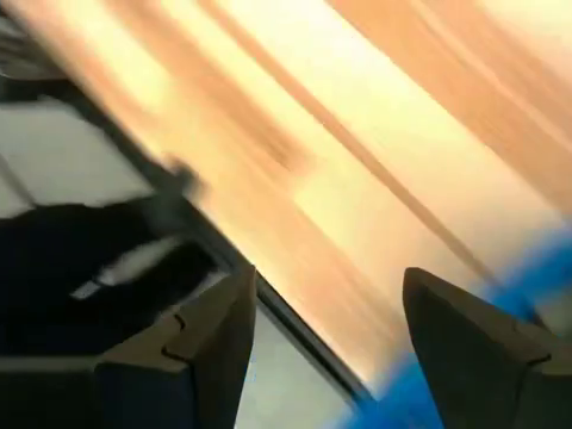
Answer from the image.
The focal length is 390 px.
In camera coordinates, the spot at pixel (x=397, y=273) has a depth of 201 mm.
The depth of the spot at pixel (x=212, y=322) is 71 mm.
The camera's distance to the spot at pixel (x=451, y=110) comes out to 167 mm.
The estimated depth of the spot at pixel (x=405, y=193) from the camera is 187 mm.
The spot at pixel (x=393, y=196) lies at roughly 190 mm from the camera.
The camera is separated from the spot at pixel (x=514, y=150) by 159 mm.
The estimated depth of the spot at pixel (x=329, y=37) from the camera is 182 mm.
